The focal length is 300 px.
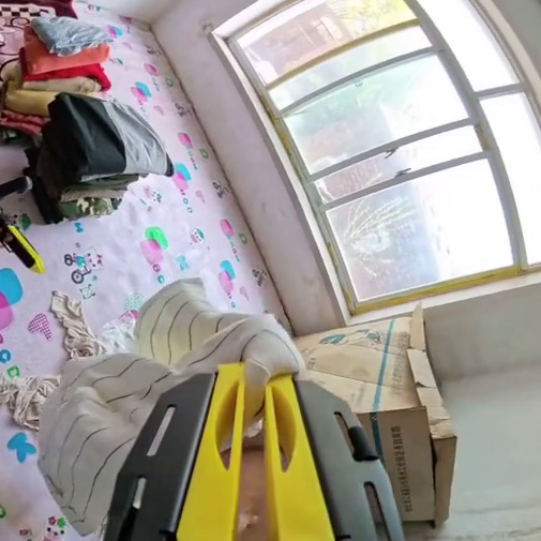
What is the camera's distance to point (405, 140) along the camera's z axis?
2.072 m

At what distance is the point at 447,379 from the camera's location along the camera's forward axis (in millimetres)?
2110

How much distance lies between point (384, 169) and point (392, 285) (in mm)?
903

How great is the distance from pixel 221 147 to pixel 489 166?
2006 millimetres

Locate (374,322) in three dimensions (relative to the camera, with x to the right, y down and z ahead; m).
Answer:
(0.734, 0.340, 2.038)

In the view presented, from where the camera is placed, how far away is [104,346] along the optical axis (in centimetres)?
105.5

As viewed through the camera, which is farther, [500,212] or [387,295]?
[387,295]

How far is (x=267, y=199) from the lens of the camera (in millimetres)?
2373

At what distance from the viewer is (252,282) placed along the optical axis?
7.353 feet

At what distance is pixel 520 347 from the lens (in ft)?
5.914

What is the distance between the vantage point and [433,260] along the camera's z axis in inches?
86.41

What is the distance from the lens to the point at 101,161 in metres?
0.906

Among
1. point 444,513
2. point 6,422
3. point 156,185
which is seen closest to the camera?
point 6,422

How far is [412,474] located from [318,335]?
127.2cm

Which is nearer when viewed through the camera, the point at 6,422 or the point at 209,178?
the point at 6,422

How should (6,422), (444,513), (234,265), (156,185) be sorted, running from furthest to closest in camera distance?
(234,265)
(156,185)
(444,513)
(6,422)

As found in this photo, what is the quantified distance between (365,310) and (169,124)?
6.832ft

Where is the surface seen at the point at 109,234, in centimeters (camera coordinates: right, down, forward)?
(-74.6, -20.8, 132.5)

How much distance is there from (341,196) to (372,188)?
0.255 meters

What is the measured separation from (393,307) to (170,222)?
177.8cm

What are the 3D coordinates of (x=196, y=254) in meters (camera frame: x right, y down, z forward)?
(-0.442, -0.108, 1.817)

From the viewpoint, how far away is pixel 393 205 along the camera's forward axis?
223.2 cm

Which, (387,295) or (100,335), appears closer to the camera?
(100,335)
